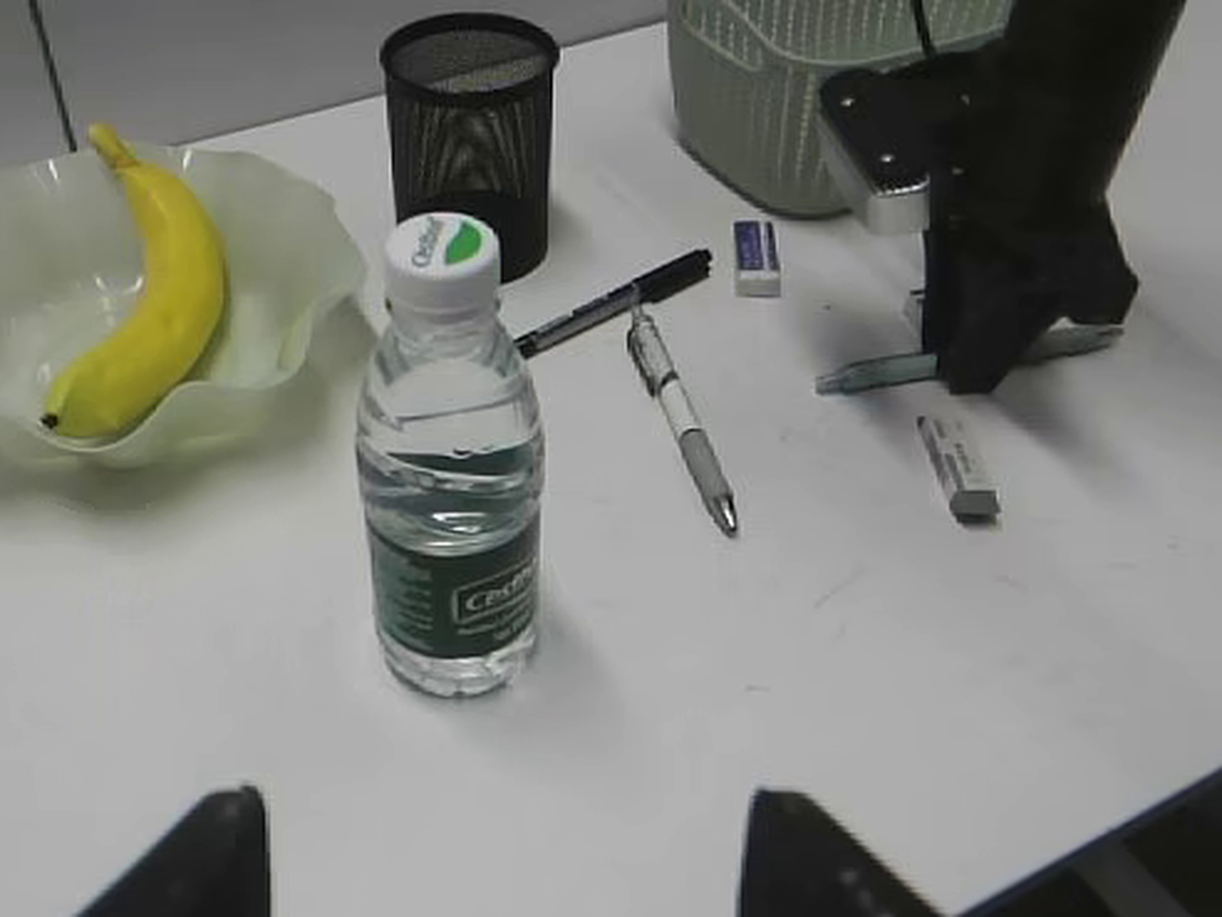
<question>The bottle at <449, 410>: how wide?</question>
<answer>approx. 2.2 inches</answer>
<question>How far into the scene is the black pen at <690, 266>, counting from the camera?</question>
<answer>approx. 23.6 inches</answer>
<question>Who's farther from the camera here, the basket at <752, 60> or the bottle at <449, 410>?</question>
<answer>the basket</answer>
